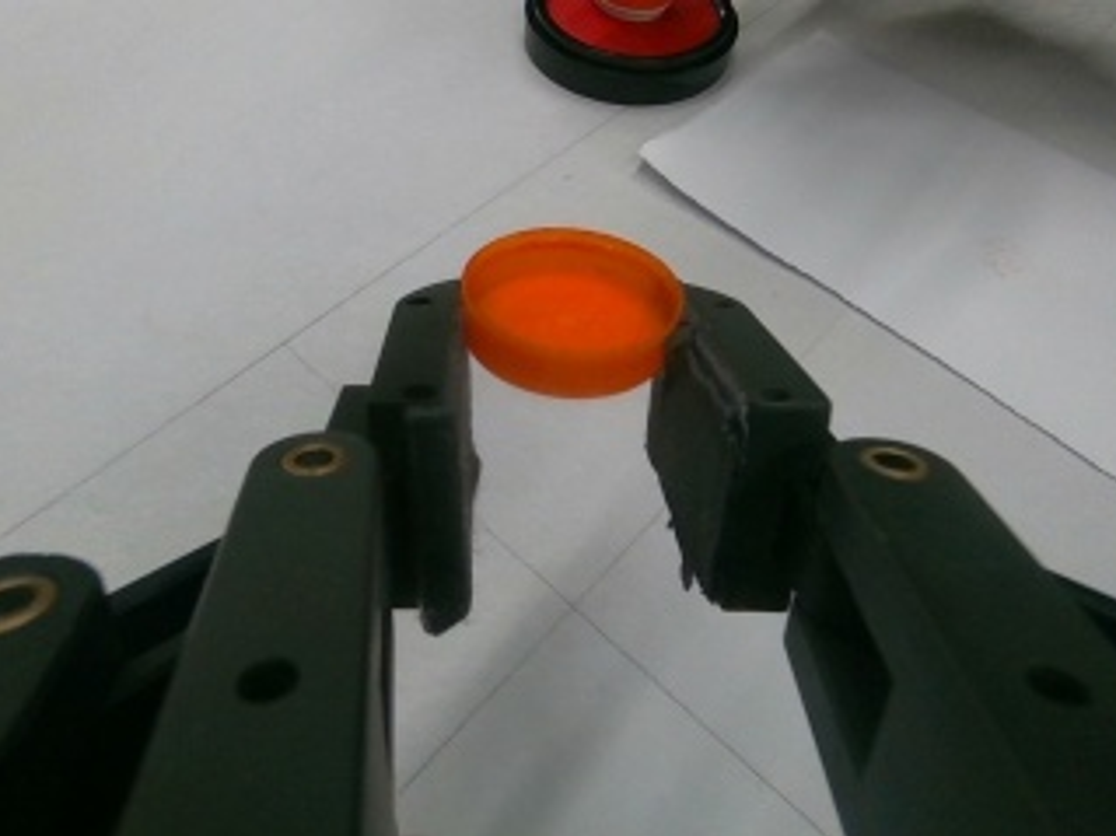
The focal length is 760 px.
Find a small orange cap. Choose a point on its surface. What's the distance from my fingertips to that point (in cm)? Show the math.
Where the fingertips would meet: at (544, 387), depth ~ 10.8 cm
Small orange cap: at (571, 309), depth ~ 11.0 cm
Ahead = object depth - fingertip depth = 11.0 - 10.8 = 0.2 cm
Right of the fingertips ~ 0.4 cm
Down from the fingertips ~ -1.1 cm
Straight-line distance = sqrt(ahead**2 + right**2 + down**2) = sqrt(0.2**2 + 0.4**2 + (-1.1)**2) = 1.2 cm
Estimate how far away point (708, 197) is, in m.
0.213
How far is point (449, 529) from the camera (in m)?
0.086
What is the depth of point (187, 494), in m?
0.159
